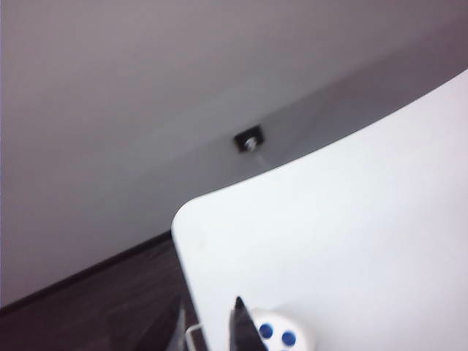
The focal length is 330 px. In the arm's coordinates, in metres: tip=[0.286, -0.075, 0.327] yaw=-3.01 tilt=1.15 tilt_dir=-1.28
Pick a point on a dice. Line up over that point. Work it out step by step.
Dice: pixel (281, 335)
Spot straight below the gripper: below the image
Gap right in the image ≈ -0.041 m
Gap up in the image ≈ 0.046 m
Image right, in the arm's axes = (cos(yaw), sin(yaw)) = (cos(-3.01), sin(-3.01)) = (-0.991, -0.131)
Image up, in the arm's axes = (-sin(yaw), cos(yaw)) = (0.131, -0.991)
Move = gap right × image right + gap up × image up = -0.041 × (-0.991, -0.131) + 0.046 × (0.131, -0.991) = (0.047, -0.040) m
Goal = tip + move = (0.286, -0.075) + (0.047, -0.040) = (0.333, -0.115) m
Length of the move = √(0.047² + (-0.040)²) = 0.062 m
Lined up before the move (within 0.02 m)? 0.062 ≥ 0.02, so no
